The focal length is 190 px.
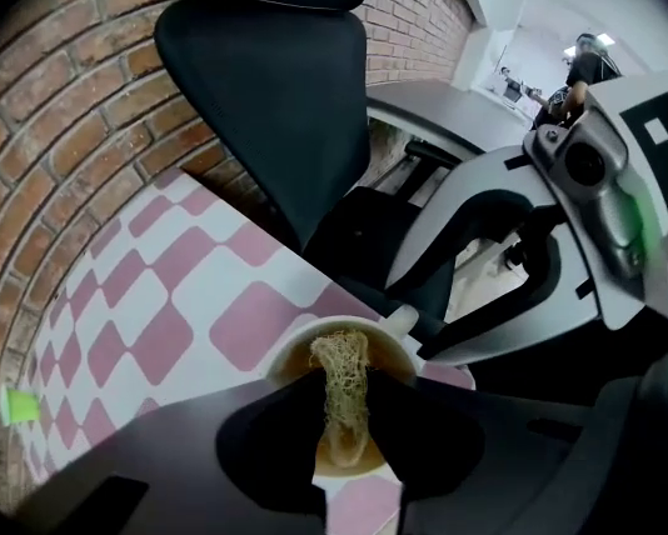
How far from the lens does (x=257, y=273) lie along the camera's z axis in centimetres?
21.4

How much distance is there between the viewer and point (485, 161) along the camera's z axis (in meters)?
0.08

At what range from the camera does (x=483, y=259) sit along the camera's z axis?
767 mm

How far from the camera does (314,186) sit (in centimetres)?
42.9

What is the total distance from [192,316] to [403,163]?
1.92 metres

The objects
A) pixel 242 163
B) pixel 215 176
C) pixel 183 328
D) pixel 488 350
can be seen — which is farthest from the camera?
pixel 215 176

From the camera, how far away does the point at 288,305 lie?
0.651ft

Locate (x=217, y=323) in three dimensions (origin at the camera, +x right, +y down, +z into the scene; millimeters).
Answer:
(-129, 59, 186)

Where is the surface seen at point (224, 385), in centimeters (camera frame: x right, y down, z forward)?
(-11.2, 11.8, 15.8)

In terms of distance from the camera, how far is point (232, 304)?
0.20m

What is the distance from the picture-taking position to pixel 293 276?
21.4 centimetres

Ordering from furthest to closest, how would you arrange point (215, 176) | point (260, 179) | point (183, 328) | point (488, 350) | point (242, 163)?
point (215, 176), point (260, 179), point (242, 163), point (183, 328), point (488, 350)

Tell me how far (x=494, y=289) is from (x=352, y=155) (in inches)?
53.42

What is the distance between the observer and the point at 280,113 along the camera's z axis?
0.27m

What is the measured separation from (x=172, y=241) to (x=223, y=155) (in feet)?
0.97

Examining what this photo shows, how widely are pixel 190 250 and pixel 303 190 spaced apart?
10.03 inches

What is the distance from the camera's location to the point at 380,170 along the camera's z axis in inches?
53.33

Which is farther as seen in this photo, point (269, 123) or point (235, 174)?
point (235, 174)

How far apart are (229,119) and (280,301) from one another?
0.25m

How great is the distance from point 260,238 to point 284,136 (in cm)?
20.5

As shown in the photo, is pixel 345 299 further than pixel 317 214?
No

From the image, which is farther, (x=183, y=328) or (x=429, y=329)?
(x=429, y=329)

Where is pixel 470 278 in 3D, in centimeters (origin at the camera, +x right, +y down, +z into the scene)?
(95.7, 6.6, 113.8)
